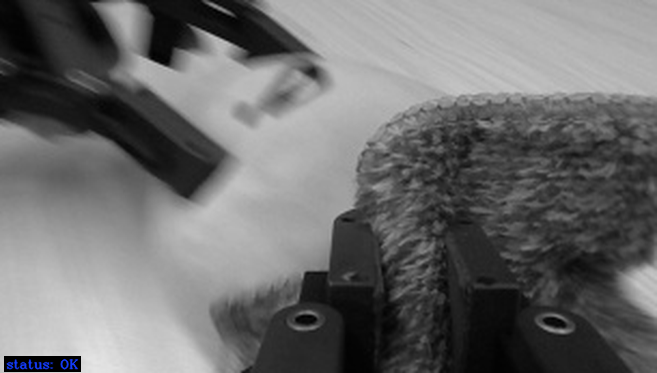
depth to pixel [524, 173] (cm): 9.2
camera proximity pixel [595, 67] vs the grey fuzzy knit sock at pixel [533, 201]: grey fuzzy knit sock at pixel [533, 201]
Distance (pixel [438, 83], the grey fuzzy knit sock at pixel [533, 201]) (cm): 24.9
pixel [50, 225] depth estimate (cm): 24.4
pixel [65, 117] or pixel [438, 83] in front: pixel [65, 117]
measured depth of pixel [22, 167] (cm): 28.0
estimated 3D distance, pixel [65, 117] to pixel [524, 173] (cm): 13.1
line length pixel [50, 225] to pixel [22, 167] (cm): 5.9
